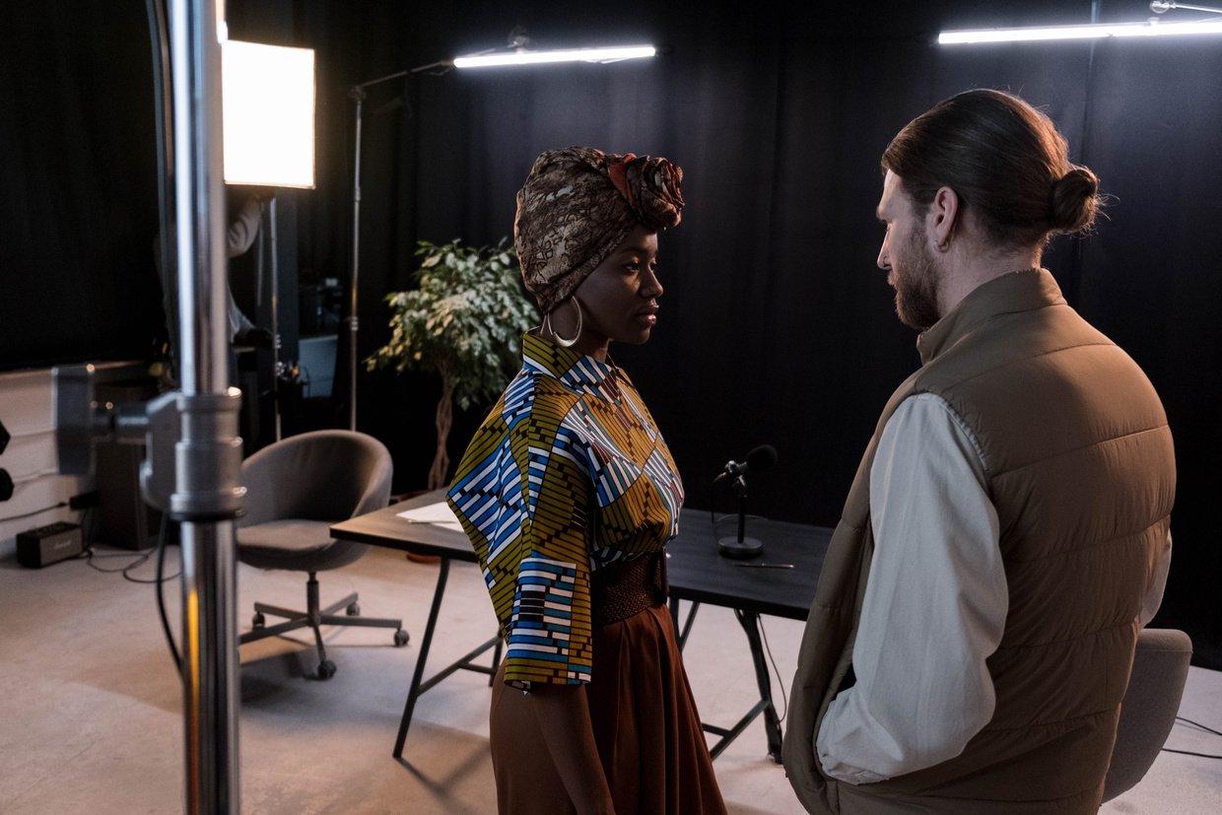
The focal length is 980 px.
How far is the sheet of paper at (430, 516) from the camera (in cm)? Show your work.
Edges: (397, 514), (462, 527)
Real size across the view ≈ 19.5 cm
Apparent size = √((462 − 397)² + (527 − 514)²) = 66 px
Distance from the camera = focal length × real size ÷ apparent size = 980 × 19.5 ÷ 66 = 289.5 cm
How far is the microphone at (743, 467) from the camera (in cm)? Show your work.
Edges: (713, 479), (777, 457)
Real size across the view ≈ 17.4 cm
Apparent size = √((777 − 713)² + (479 − 457)²) = 68 px
Distance from the camera = focal length × real size ÷ apparent size = 980 × 17.4 ÷ 68 = 250.8 cm
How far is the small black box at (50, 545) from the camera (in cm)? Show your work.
Edges: (15, 554), (83, 535)
Real size across the view ≈ 32.7 cm
Apparent size = √((83 − 15)² + (554 − 535)²) = 71 px
Distance from the camera = focal length × real size ÷ apparent size = 980 × 32.7 ÷ 71 = 451.4 cm
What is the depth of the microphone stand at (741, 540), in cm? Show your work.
Edges: (735, 476), (756, 558)
Real size across the view ≈ 22.1 cm
Apparent size = √((756 − 735)² + (558 − 476)²) = 85 px
Distance from the camera = focal length × real size ÷ apparent size = 980 × 22.1 ÷ 85 = 254.8 cm
